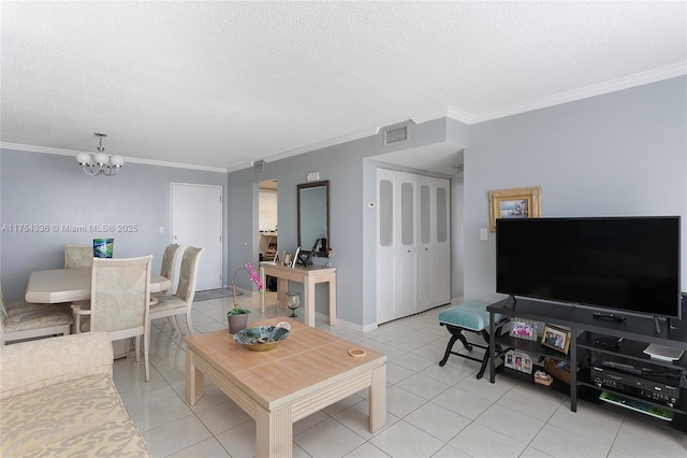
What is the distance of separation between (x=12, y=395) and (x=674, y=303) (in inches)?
146

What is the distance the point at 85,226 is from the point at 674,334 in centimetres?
670

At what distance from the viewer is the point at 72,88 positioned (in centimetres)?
272

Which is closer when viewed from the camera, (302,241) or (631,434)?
(631,434)

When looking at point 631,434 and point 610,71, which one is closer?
point 631,434

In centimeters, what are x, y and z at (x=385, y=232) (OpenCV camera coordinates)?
(55, 5, 441)

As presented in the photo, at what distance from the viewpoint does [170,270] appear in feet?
13.4

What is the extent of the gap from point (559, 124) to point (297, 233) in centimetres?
342

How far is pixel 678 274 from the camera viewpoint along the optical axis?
209cm

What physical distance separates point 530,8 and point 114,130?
4227 mm

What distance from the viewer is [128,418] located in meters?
1.54

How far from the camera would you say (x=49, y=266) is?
16.0 feet

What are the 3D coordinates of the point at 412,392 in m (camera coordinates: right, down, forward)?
(0.53, 1.25, 2.60)

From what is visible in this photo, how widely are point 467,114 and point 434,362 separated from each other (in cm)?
242

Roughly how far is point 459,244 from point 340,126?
114 inches

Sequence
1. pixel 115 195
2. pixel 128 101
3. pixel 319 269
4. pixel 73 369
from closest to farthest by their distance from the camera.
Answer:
pixel 73 369 → pixel 128 101 → pixel 319 269 → pixel 115 195

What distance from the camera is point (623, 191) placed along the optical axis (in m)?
2.61

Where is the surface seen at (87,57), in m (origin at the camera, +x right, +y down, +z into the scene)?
(-1.67, -1.12, 2.22)

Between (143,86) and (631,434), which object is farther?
(143,86)

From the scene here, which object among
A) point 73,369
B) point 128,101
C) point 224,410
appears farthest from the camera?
point 128,101

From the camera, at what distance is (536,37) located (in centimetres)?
200

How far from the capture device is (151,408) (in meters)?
2.38

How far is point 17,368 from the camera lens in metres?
1.71
